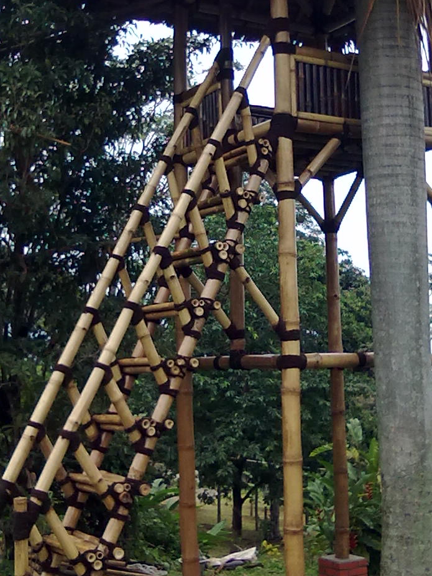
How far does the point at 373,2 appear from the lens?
606 centimetres

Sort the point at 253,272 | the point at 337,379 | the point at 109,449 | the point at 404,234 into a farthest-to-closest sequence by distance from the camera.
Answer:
the point at 253,272, the point at 109,449, the point at 337,379, the point at 404,234

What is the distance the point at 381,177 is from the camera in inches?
243

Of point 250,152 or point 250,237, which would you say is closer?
point 250,152

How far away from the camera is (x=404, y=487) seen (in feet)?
19.8

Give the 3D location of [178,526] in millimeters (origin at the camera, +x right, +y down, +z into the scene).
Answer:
(-437, 2768, 11121)

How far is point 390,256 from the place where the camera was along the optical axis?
20.1 ft

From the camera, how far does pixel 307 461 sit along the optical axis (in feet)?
50.5

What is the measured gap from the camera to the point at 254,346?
1479 cm

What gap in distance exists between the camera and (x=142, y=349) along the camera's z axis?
6.69m

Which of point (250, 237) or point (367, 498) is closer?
point (367, 498)

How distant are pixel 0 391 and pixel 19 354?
514mm

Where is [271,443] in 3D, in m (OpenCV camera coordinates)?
(0.80, 2.24, 13.72)

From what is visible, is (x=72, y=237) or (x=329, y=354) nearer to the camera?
(x=329, y=354)

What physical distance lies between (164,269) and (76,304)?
1784mm

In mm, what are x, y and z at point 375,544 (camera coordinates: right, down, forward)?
(1520, 2440, 9052)

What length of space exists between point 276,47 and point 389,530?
3258 millimetres

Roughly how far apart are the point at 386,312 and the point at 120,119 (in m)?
3.27

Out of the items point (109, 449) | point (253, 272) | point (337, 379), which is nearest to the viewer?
point (337, 379)

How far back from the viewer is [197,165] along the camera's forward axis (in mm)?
6427

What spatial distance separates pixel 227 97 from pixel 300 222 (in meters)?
11.0

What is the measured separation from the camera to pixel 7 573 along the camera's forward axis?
26.1 feet

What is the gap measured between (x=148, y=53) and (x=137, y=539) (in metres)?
5.03
